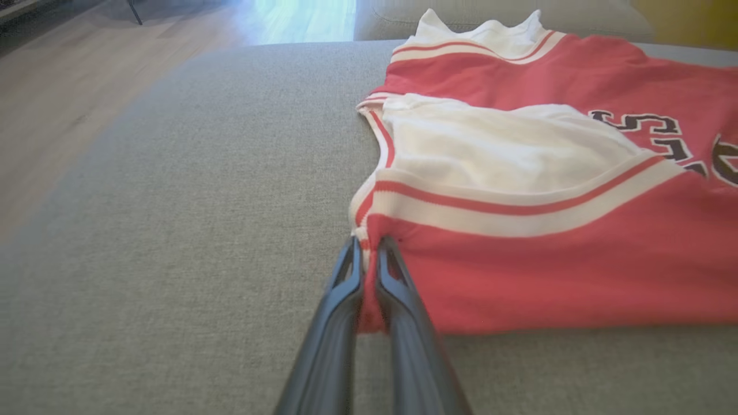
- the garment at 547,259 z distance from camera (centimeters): 11.4
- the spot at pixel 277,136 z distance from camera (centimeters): 19.2
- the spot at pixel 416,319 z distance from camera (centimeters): 6.9
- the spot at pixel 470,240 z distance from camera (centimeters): 11.2
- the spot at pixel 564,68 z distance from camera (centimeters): 21.5
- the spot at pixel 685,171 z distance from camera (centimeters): 12.3
